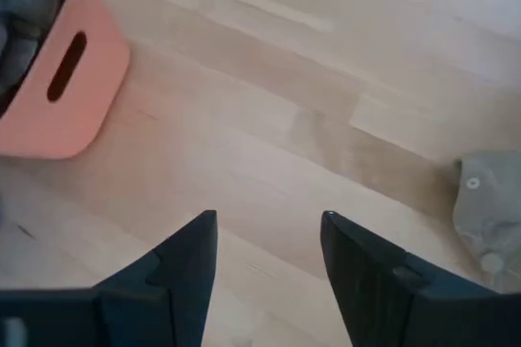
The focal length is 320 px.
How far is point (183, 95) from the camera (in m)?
0.33
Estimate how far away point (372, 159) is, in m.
0.29
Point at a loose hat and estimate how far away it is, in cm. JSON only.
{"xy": [511, 207], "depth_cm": 22.8}
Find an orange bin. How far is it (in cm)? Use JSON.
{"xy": [59, 92], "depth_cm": 25.1}
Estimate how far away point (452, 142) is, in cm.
28.7
